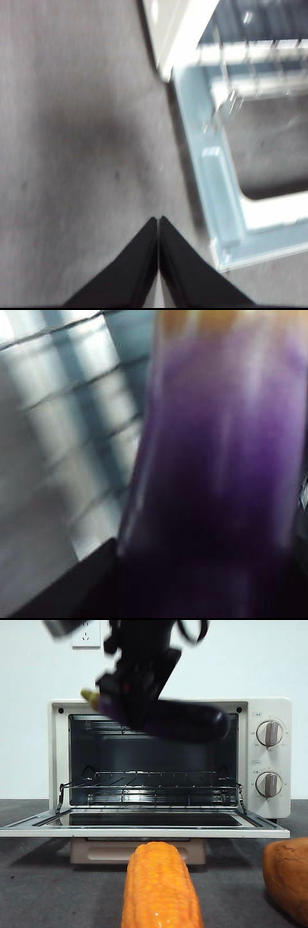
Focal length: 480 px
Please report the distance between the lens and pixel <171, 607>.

Roughly 94 mm

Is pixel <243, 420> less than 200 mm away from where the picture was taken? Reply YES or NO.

YES

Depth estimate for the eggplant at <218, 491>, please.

Roughly 91 mm

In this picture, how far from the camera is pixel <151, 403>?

Roughly 100 mm

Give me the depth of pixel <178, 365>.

Roughly 94 mm

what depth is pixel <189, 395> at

Roughly 93 mm

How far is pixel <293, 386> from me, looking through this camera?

Roughly 93 mm

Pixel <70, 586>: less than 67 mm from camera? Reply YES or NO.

NO

